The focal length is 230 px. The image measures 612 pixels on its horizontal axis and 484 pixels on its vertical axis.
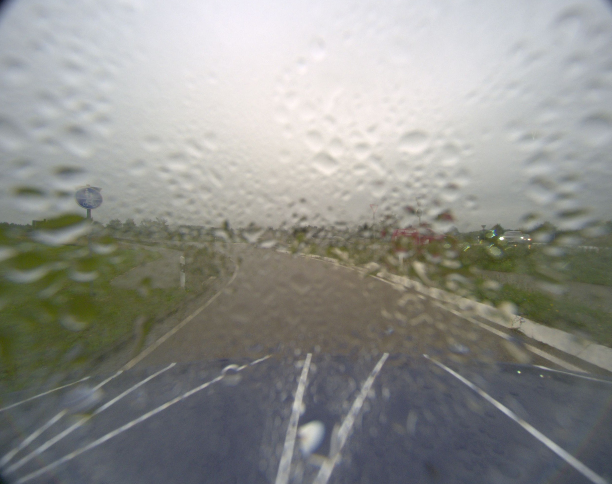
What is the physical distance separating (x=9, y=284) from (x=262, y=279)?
8190mm

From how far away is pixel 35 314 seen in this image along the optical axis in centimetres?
553

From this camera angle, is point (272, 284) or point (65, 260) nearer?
point (272, 284)

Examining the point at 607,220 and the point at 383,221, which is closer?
the point at 383,221

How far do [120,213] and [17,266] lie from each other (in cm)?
913

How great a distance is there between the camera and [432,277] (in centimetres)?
655

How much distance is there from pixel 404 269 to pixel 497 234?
74.8 m

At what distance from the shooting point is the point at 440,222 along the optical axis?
903 inches

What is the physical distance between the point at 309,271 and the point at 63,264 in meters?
13.5

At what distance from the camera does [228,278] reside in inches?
404

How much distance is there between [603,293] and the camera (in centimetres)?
517

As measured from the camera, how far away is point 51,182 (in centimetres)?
583

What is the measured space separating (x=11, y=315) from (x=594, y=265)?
587 inches

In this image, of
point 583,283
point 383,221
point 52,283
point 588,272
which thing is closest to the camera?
point 588,272

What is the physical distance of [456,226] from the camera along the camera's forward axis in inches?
3019

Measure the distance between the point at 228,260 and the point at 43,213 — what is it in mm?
8355

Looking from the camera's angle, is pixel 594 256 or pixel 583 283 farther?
pixel 594 256

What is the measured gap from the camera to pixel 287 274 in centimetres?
1026

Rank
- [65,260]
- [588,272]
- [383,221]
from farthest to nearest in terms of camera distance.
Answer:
[383,221]
[65,260]
[588,272]

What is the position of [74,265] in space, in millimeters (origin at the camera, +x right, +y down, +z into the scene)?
(-12437, 1282, 12482)

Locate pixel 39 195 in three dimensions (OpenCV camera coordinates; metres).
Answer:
(-6.57, -1.14, 5.74)

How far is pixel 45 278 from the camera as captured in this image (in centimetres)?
906

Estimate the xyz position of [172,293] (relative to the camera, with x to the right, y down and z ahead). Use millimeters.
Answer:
(-4020, 1563, 6960)
